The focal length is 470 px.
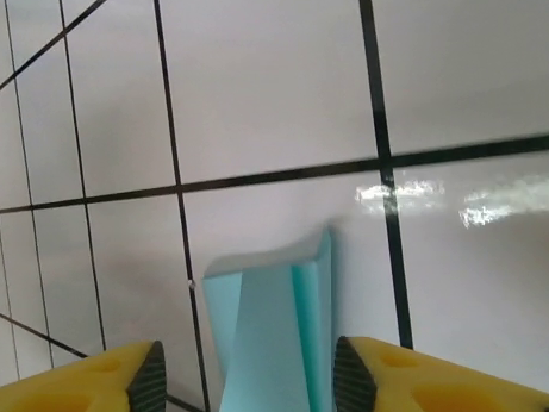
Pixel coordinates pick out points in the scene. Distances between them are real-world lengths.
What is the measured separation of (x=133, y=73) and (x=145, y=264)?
9.2cm

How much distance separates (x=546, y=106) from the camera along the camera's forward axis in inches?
3.99

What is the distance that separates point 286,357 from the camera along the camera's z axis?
0.154 metres

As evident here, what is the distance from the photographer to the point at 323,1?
0.136 metres

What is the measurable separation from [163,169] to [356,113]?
0.103 metres

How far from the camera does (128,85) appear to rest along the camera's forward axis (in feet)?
0.719

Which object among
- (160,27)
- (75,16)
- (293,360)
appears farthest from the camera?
(75,16)

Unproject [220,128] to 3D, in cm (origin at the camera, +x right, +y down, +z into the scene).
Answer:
(-2.0, -2.9, 17.5)

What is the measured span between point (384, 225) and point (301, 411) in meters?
0.067

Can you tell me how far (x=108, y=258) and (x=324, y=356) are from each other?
0.152 m

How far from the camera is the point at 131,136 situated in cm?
22.2

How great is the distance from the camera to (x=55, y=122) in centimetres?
28.8

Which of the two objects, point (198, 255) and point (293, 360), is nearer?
point (293, 360)

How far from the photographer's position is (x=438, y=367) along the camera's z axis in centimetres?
7.7

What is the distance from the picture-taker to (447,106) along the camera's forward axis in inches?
4.55

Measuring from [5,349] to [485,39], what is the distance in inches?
19.41

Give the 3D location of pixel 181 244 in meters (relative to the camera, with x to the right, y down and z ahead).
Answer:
(-0.041, 0.017, 0.203)

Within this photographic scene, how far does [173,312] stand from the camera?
21.5cm

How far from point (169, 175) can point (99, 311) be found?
0.118 metres

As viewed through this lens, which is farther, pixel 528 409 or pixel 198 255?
pixel 198 255

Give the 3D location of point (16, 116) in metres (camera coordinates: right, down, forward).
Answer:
(-0.197, -0.068, 0.341)

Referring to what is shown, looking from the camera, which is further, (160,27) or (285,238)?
(160,27)

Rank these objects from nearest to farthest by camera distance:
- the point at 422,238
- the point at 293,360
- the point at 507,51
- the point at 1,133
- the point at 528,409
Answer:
1. the point at 528,409
2. the point at 507,51
3. the point at 422,238
4. the point at 293,360
5. the point at 1,133
